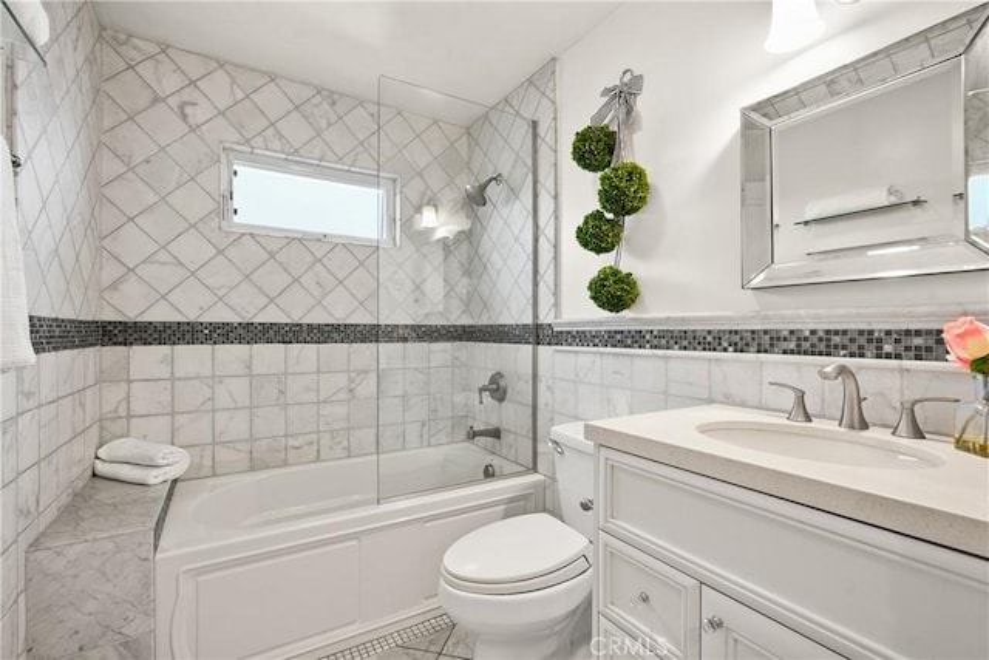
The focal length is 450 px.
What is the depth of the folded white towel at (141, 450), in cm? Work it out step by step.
Edges: (99, 447), (188, 457)
Real span ≈ 38.3 cm
Apparent span = sqrt((188 - 99)^2 + (457 - 447)^2) = 90 px
Depth = focal length * real span / apparent span = 450 * 38.3 / 90 = 191.5 cm
